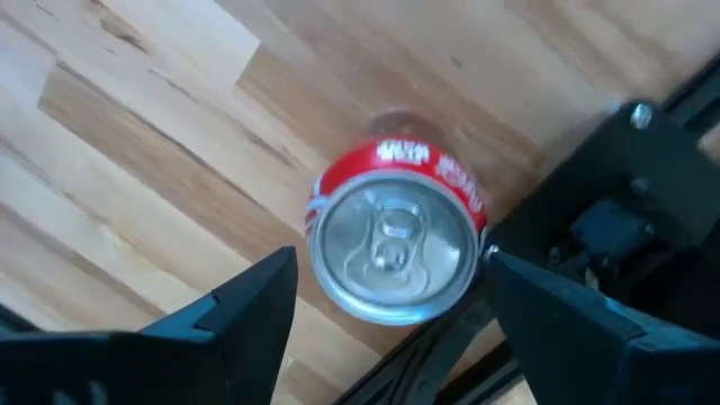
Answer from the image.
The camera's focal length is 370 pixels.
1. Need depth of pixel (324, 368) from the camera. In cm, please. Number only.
29.4
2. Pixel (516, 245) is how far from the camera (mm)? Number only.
216
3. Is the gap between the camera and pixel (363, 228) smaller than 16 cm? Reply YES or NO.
YES
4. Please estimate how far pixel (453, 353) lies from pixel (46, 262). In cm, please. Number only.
32.3
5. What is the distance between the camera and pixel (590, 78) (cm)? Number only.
20.3
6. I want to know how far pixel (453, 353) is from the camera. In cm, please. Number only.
23.6
